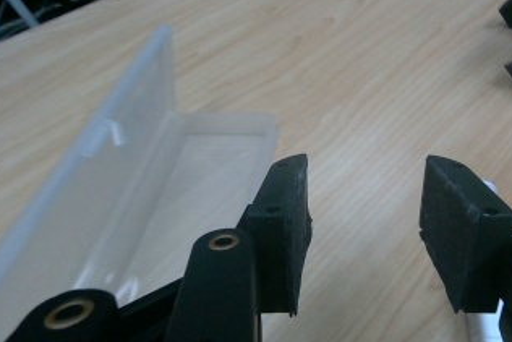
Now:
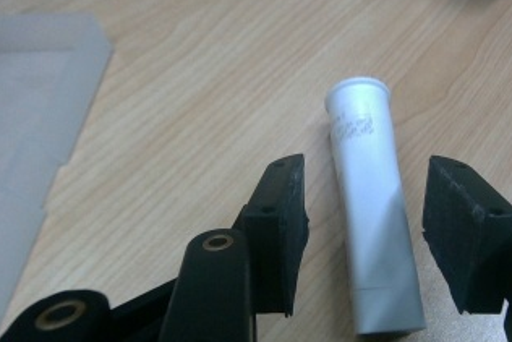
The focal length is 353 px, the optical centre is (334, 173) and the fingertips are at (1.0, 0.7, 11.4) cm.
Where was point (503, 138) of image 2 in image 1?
out of view
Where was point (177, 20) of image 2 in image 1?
[321, 114]
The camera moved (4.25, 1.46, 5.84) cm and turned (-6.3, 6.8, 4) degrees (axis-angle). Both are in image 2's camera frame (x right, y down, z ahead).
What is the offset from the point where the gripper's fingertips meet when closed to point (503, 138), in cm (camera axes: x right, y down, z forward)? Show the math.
Same point in image 1: out of view, so can't triangulate
Depth: about 15.1 cm
Right of the camera = (x - centre x) * depth / focal length = (503 - 334) * 15.1 / 353 = 7.2 cm
Down from the camera = (y - centre y) * depth / focal length = (138 - 173) * 15.1 / 353 = -1.5 cm
Offset = (right, down, depth) - fingertips = (7.2, -1.5, 15.1) - (1.0, 0.7, 11.4) = (6.2, -2.2, 3.7) cm
Would the fingertips close on that exact spot? no
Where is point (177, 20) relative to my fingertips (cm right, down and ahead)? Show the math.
Same point in image 1: (321, 114)
Lens distortion: small
Without the rotation = (321, 114) rotated by (6.3, -6.8, -4) degrees = (272, 75)
Disparity in x = 272 - 177 = 95 px
Pixels from centre = 272 - 334 = -62 px
Depth = (focal length * move right - pixels from centre * move ahead) / disparity = (353 * 4.25 - (-62) * 5.84) / 95 = (1500.25 - (-362.08)) / 95 = 1862.33 / 95 = 19.6 cm
Right of the camera = (x - centre x) * depth / focal length = (177 - 334) * 19.6 / 353 = -8.7 cm
Down from the camera = (y - centre y) * depth / focal length = (20 - 173) * 19.6 / 353 = -8.5 cm
Offset = (right, down, depth) - fingertips = (-8.7, -8.5, 19.6) - (1.0, 0.7, 11.4) = (-9.7, -9.2, 8.2) cm
Would the fingertips close on that exact spot? no
